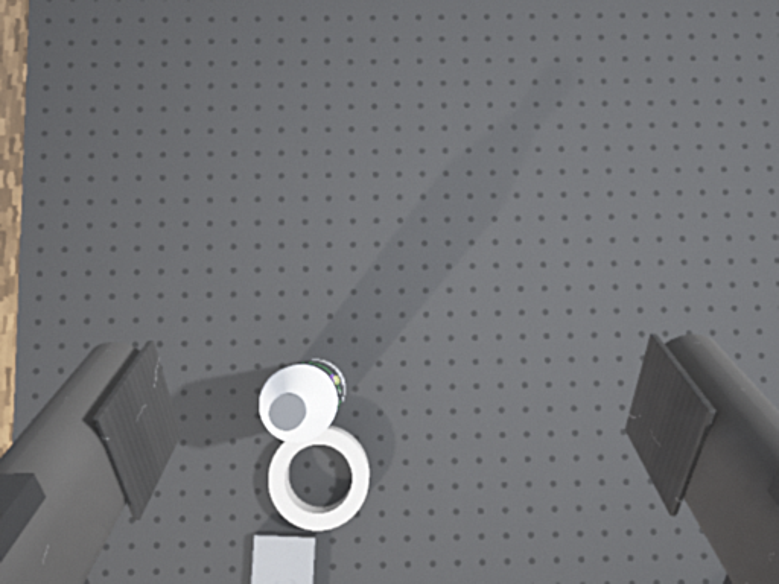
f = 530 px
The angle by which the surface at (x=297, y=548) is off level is 0 deg.
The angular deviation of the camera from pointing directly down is 5 deg.
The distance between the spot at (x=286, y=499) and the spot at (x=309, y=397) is 7.5 inches.
